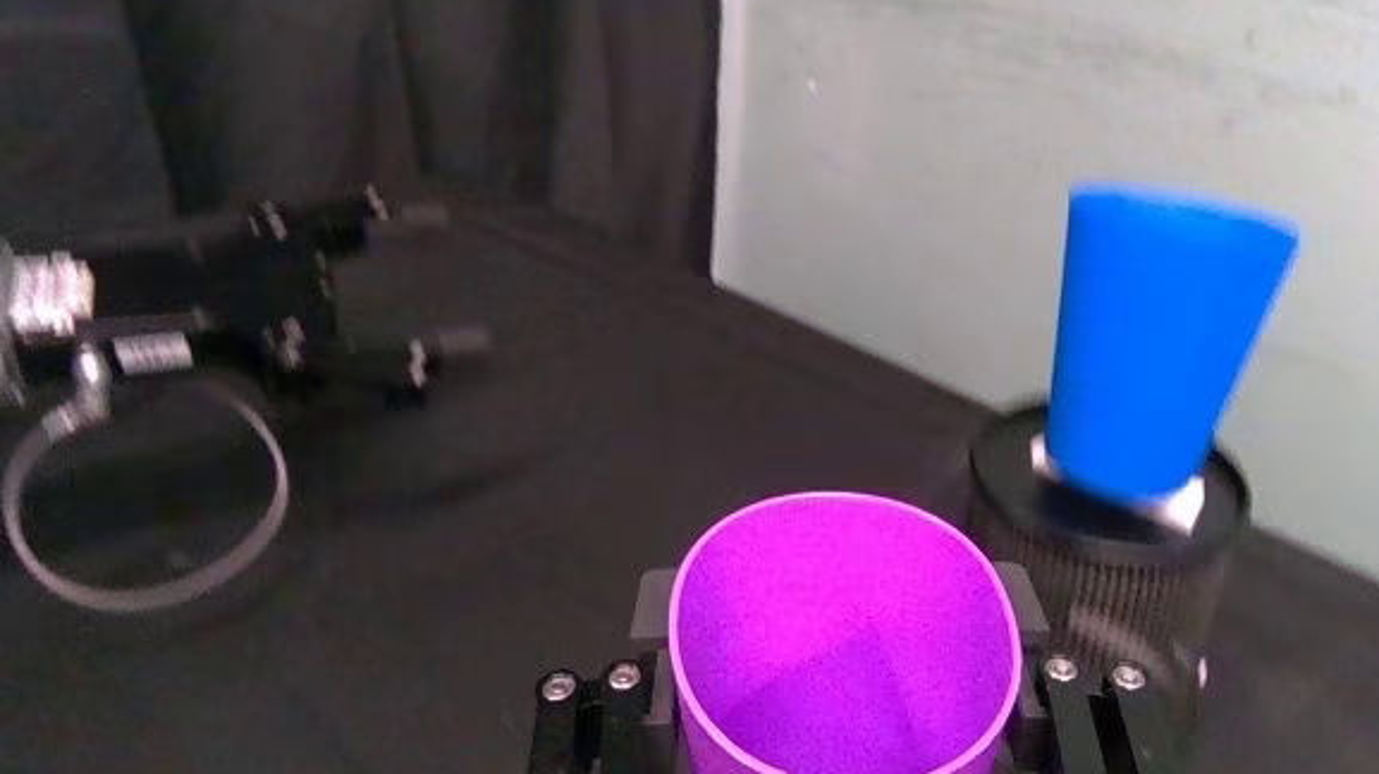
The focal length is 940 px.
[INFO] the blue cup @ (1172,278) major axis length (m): 0.09
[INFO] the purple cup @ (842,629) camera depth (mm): 167
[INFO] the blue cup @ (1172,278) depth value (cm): 24
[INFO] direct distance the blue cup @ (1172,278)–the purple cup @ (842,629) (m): 0.14
